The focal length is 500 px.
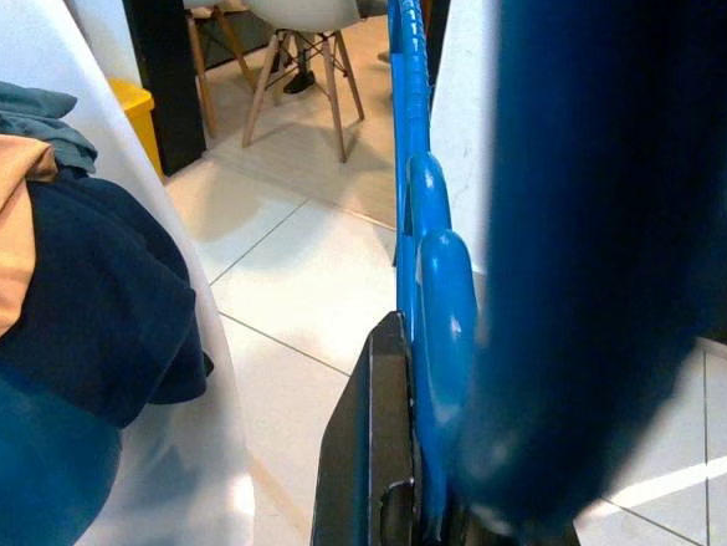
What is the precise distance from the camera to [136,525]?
445 millimetres

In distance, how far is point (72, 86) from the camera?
0.420 m

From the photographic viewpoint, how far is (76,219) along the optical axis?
26.9 centimetres

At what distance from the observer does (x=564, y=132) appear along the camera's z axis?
0.048 m

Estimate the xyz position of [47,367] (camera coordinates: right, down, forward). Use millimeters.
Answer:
(-170, 51, 269)

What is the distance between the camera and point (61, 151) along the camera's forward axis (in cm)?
32.7

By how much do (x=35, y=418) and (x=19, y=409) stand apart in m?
0.019

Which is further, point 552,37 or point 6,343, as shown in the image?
point 6,343

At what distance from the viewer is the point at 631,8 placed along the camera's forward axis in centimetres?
7.5

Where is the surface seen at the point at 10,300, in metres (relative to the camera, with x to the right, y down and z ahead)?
(-0.164, 0.013, 0.232)

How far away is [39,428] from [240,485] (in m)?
0.190

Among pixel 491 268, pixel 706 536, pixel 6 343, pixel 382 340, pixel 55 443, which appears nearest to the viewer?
pixel 491 268

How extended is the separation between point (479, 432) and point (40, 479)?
16.30 inches

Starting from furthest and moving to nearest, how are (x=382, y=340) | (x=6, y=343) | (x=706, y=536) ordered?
(x=706, y=536)
(x=6, y=343)
(x=382, y=340)

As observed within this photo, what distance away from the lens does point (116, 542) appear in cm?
43.5

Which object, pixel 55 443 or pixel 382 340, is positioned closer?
pixel 382 340

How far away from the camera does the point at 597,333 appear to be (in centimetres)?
5.4

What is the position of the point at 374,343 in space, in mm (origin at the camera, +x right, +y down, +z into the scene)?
(2, 12, 85)

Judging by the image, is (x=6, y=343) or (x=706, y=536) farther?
(x=706, y=536)

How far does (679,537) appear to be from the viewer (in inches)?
33.47

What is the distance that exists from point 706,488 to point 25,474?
1.077 metres

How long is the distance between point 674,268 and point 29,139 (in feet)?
1.037

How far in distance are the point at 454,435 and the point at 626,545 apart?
99.0cm
